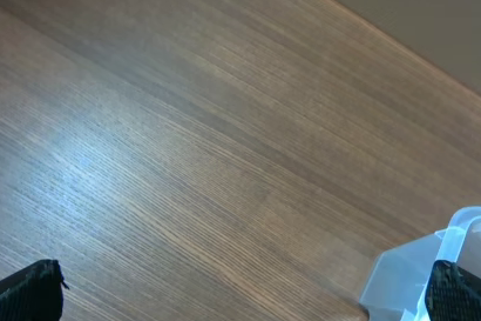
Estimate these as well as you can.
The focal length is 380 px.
Prompt: Am I to the right of the container at (479, 242), meaning I should slide left? Yes or no?
Response: no

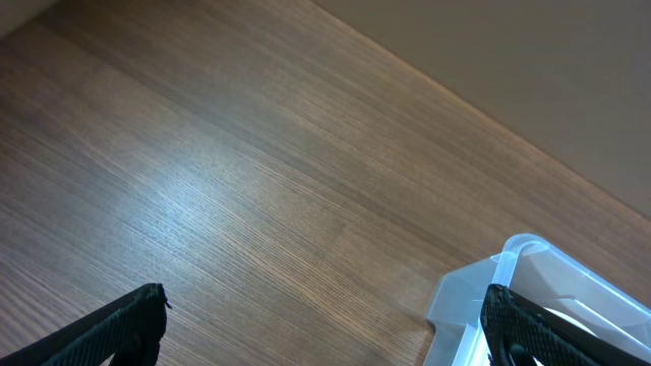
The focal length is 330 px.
Prompt: Am I to the right of the container at (532, 267), meaning I should slide left? Yes or no?
Response: no

